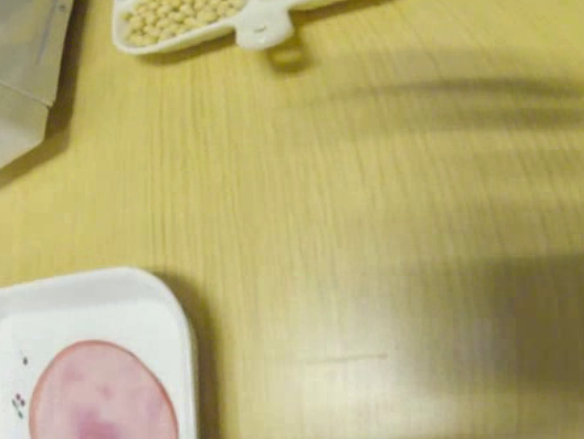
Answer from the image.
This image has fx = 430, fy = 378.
Depth to the round pink meat slice @ (x=101, y=426), please. I need it in centimetres. 13.5 cm.
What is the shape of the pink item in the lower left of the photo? Round and flat
Compared with pixel (x=353, y=158), is pixel (x=197, y=50) farther from the camera? Write 1 for yes and 0 for no. 1
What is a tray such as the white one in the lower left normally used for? Holding or serving items
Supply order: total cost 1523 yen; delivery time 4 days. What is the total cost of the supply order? The total cost of the supply order is 1523 yen.
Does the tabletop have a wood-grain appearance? Yes, the tabletop has a wood-grain appearance.
